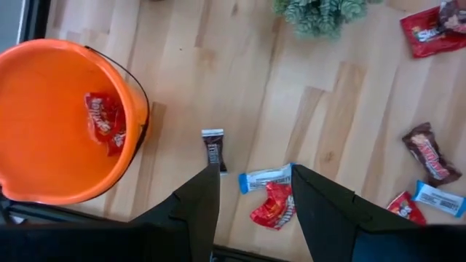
**Which is the closer one to the gripper tips, the red candy near (431, 41) or the red wrapper near (272, 215)?**
the red wrapper

